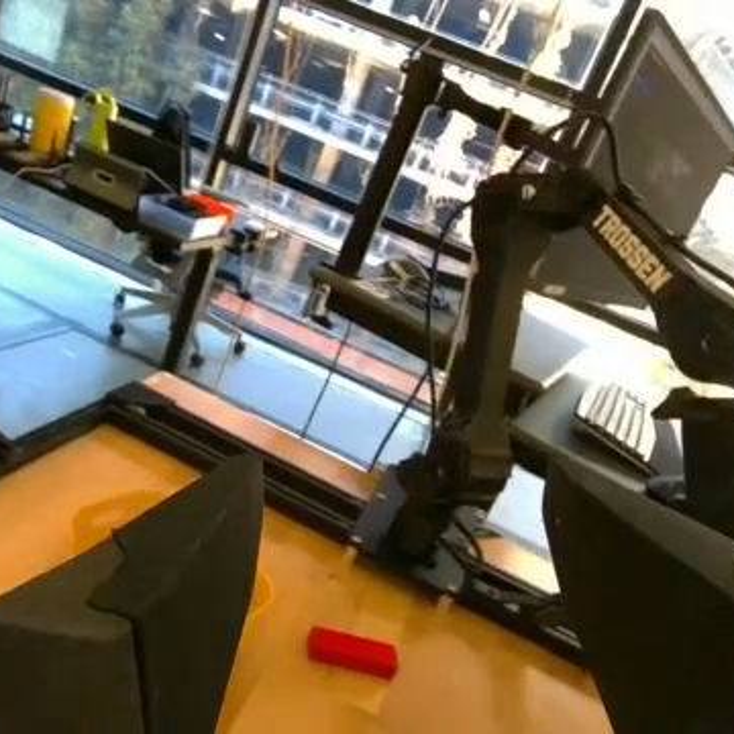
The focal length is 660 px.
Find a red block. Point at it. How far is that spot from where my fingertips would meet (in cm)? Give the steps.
Where the fingertips would meet: pixel (407, 488), depth ≈ 11.0 cm
Red block: pixel (347, 651), depth ≈ 53.8 cm
Ahead = object depth - fingertip depth = 53.8 - 11.0 = 42.8 cm
Right of the fingertips ≈ -0.9 cm
Down from the fingertips ≈ 20.9 cm
Total distance = sqrt(ahead^2 + right^2 + down^2) = sqrt(42.8^2 + (-0.9)^2 + 20.9^2) = 47.6 cm
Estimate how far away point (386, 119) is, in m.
3.255
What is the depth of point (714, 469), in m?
0.473
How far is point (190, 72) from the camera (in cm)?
337.8
